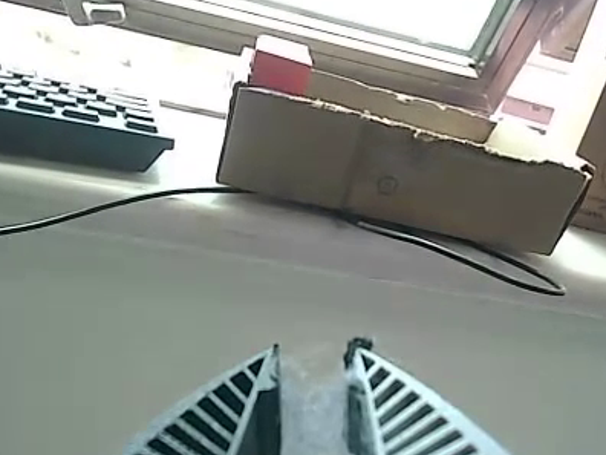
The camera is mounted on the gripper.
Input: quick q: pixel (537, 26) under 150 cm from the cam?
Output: yes
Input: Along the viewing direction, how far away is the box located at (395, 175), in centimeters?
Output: Along the camera's viewing axis, the box located at (395, 175) is 34.3 cm out.
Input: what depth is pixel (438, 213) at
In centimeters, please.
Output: Along the camera's viewing axis, pixel (438, 213) is 35.4 cm out.
